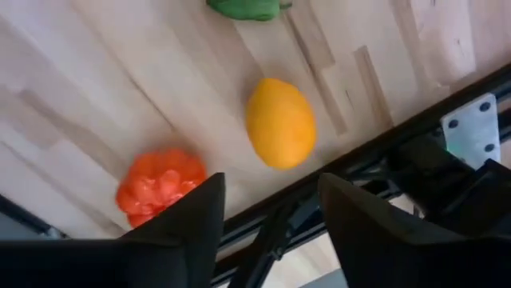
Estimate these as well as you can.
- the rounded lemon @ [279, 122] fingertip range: 0.089 meters
